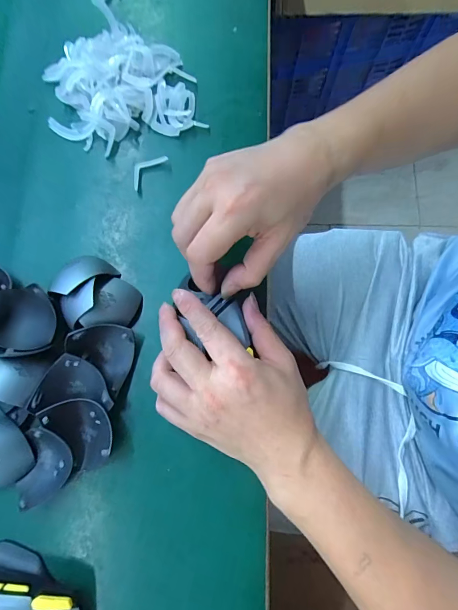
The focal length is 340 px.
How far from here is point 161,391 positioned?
26.2 centimetres

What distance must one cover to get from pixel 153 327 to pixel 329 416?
0.766 feet

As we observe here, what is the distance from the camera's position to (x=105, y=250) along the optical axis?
0.336 m

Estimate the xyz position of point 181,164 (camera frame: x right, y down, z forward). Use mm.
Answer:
(-52, -152, 369)

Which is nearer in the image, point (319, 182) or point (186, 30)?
point (319, 182)

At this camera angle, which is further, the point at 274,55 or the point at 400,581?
the point at 274,55

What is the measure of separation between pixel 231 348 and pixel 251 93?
0.961 feet

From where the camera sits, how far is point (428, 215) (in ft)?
3.475

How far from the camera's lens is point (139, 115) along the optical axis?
14.45 inches

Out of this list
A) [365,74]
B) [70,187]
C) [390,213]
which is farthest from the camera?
[390,213]

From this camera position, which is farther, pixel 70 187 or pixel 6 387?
pixel 70 187

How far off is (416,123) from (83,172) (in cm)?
32.2

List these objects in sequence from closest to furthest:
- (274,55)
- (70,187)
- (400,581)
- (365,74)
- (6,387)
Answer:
(400,581) < (6,387) < (70,187) < (274,55) < (365,74)

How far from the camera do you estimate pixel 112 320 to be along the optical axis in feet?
0.992

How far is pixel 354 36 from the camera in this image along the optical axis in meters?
0.767

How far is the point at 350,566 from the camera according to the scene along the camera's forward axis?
23.4cm

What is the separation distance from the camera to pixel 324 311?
16.88 inches

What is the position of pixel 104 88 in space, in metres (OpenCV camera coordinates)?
(-0.129, -0.223, 0.353)

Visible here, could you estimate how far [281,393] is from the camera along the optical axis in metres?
0.251

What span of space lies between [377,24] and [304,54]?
0.157m

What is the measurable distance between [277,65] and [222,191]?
0.799 m

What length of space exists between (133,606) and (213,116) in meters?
0.457

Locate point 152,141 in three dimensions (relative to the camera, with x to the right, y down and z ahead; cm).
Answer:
(-8.2, -17.6, 36.8)
